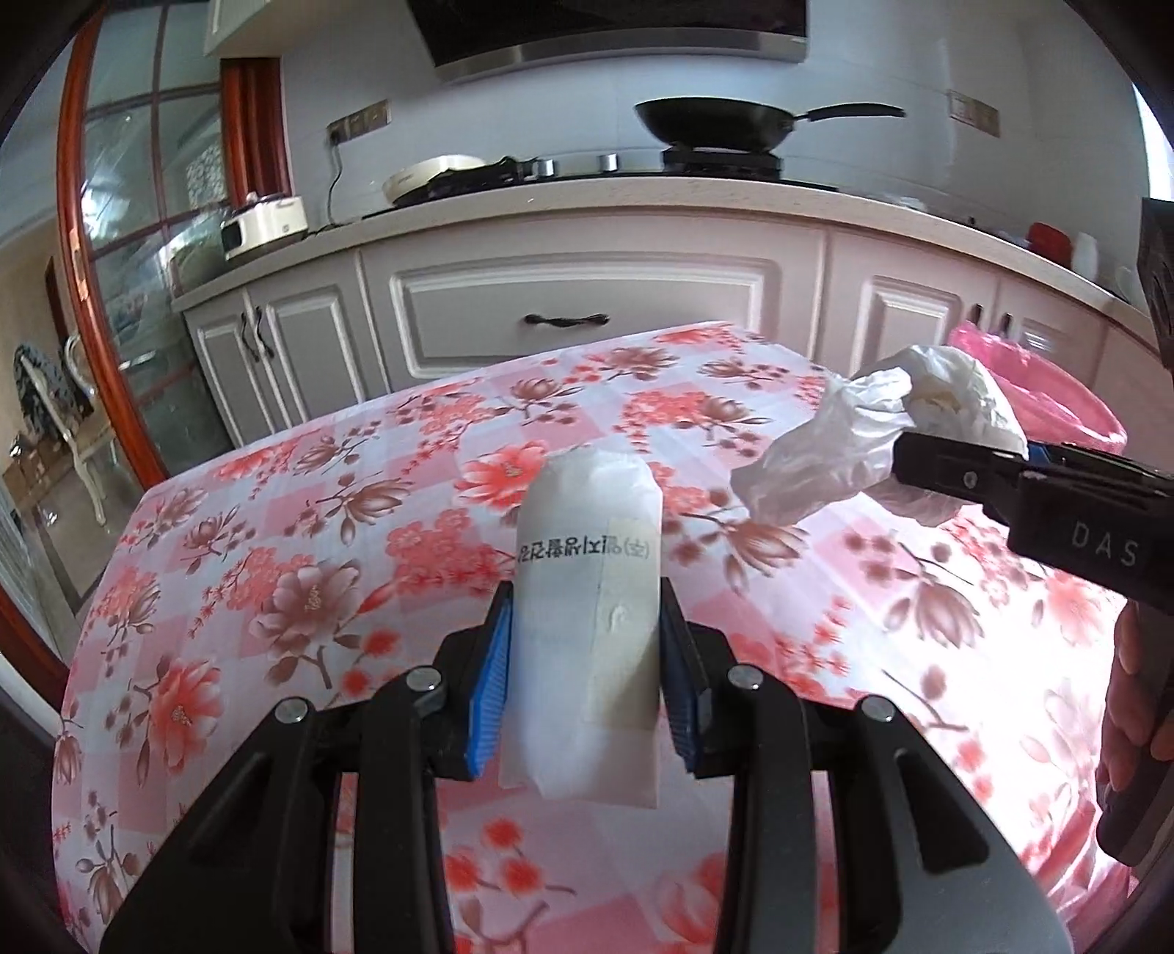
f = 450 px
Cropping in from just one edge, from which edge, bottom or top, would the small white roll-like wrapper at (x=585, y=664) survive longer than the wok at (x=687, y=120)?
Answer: top
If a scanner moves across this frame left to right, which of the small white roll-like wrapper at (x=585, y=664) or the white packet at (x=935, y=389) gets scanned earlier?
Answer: the small white roll-like wrapper
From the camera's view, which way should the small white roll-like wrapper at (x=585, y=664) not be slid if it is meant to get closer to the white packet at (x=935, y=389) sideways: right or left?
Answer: left
